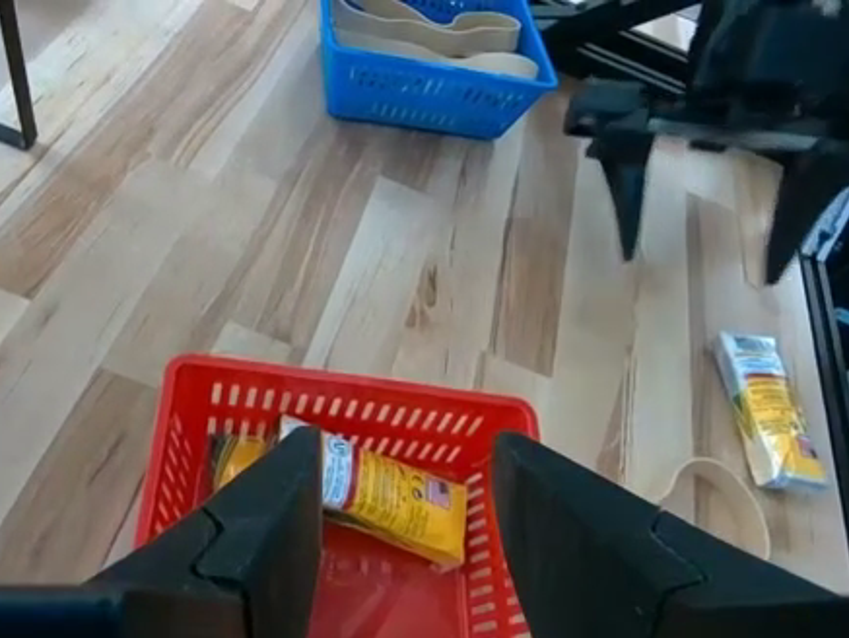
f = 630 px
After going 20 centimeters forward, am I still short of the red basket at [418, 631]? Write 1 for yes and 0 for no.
0
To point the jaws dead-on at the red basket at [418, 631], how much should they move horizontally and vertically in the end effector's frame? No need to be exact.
Right by 2 centimeters, down by 14 centimeters
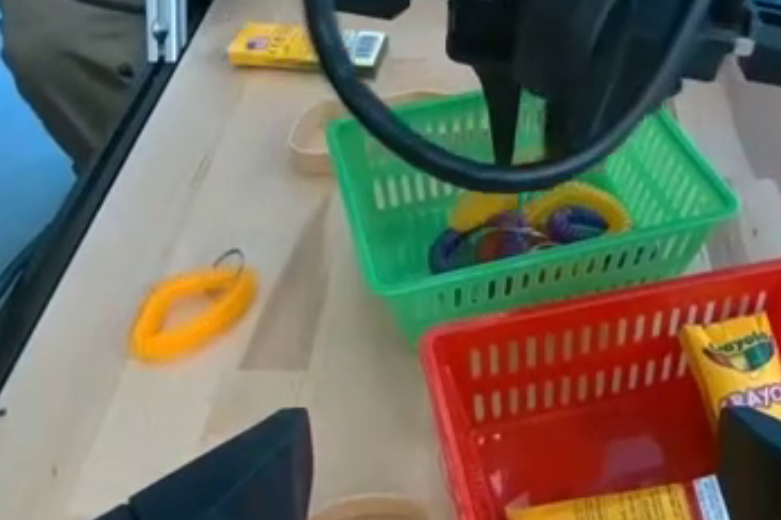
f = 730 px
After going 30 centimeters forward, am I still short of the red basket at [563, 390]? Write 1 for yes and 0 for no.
0
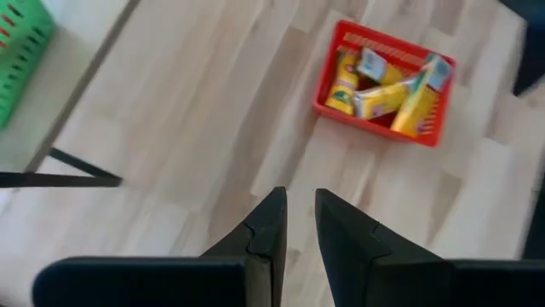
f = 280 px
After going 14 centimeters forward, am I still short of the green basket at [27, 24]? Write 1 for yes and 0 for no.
0
